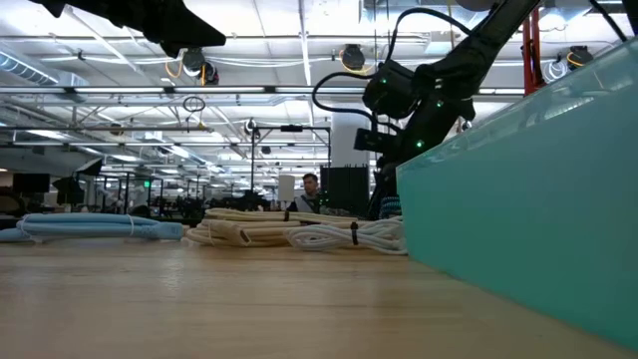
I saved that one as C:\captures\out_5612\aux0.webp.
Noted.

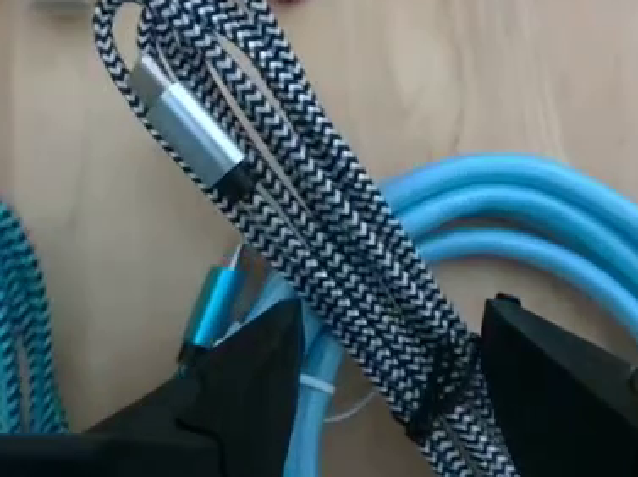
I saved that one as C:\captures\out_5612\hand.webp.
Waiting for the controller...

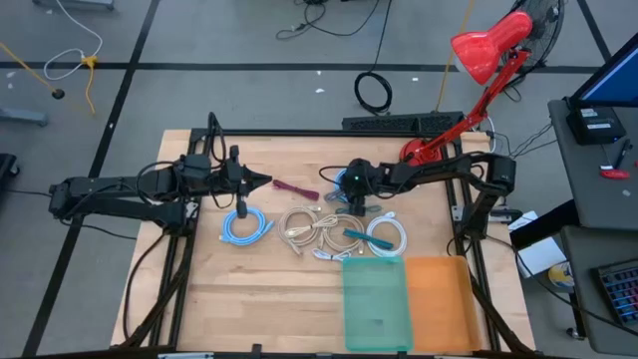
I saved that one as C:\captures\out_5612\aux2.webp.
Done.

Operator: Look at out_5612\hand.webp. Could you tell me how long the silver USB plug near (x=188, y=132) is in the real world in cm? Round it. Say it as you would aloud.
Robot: three centimetres
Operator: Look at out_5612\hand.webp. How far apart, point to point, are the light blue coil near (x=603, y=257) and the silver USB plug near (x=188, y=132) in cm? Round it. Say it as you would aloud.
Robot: ten centimetres
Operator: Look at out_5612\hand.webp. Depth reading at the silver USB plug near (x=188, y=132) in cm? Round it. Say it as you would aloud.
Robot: nine centimetres
